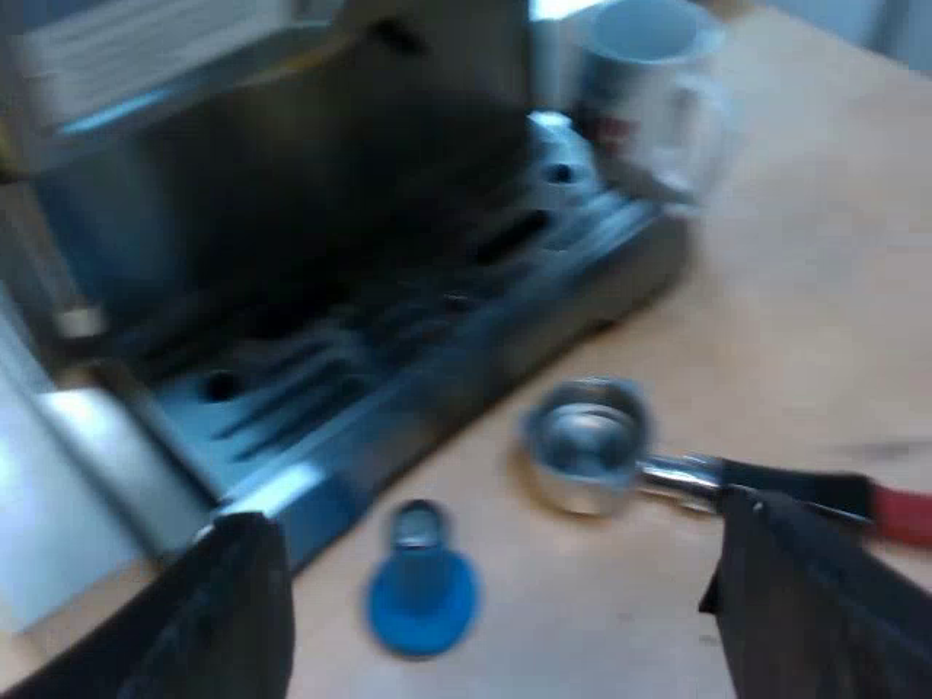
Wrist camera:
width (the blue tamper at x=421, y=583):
4.7 cm
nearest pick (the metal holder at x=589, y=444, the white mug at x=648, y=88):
The metal holder
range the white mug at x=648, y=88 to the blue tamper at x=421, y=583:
32.0 cm
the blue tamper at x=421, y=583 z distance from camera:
35.1 cm
